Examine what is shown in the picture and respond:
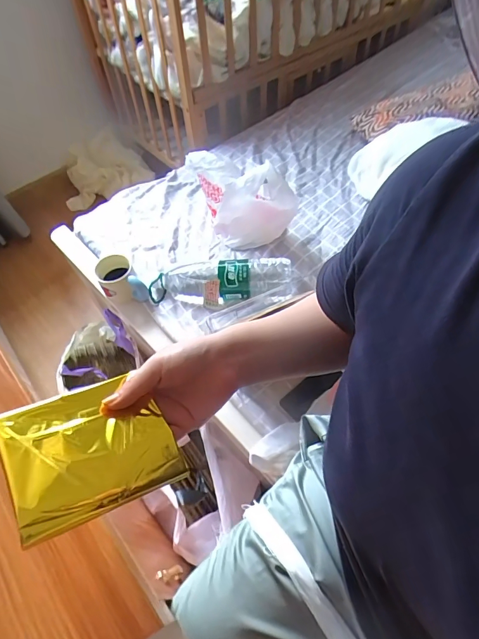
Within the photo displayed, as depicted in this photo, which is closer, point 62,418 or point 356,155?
point 62,418

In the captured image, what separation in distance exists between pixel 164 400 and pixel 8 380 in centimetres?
21.0

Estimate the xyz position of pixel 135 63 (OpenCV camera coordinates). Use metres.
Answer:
(-0.313, -0.775, 1.179)

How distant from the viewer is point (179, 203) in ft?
3.546

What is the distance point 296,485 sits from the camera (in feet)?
1.822

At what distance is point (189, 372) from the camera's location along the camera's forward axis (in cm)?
36.0

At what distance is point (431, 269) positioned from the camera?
23.9cm

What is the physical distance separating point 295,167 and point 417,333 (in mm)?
990

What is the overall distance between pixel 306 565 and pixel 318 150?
3.503 ft

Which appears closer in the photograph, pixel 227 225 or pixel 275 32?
pixel 227 225

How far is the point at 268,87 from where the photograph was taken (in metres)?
1.239

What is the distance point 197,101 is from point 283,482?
1042mm

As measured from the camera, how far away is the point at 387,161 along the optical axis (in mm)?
1010

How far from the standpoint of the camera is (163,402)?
35.7 centimetres

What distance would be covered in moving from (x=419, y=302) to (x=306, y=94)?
1361 millimetres

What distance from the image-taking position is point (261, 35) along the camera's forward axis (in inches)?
44.18

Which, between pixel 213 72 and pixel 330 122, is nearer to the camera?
pixel 213 72

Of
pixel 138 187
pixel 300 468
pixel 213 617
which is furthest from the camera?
pixel 138 187

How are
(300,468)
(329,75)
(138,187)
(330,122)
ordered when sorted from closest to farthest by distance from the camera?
(300,468), (138,187), (330,122), (329,75)

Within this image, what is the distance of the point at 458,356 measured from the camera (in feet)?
0.702

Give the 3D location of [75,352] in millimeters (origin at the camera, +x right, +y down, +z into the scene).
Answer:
(-479, 95, 1135)

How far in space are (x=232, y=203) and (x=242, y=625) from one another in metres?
0.790

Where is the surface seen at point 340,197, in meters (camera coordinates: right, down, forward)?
(0.273, -0.329, 1.052)
